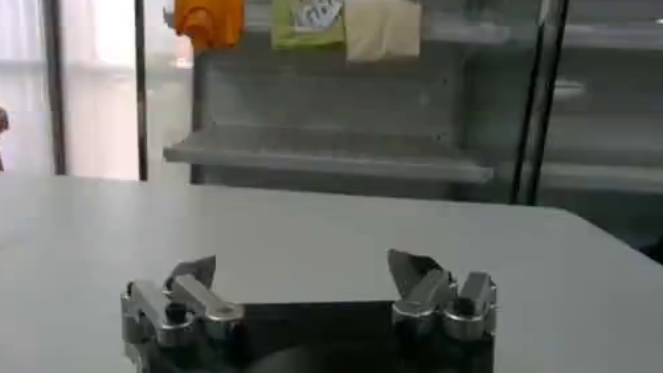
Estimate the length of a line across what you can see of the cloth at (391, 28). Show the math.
True span ≈ 18.7 cm
Opposite edges: (346, 30), (420, 27)
Span in pixels = √((420 − 346)² + (30 − 27)²) = 74 px
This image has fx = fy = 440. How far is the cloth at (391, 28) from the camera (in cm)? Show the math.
Distance = focal length × true span / span in pixels = 440 × 18.7 / 74 = 111.2 cm
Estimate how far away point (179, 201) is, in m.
0.60
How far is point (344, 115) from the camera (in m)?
1.53
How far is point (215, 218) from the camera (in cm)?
54.1
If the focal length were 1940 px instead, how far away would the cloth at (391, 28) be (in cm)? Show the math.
Distance = focal length × true span / span in pixels = 1940 × 18.7 / 74 = 490.2 cm
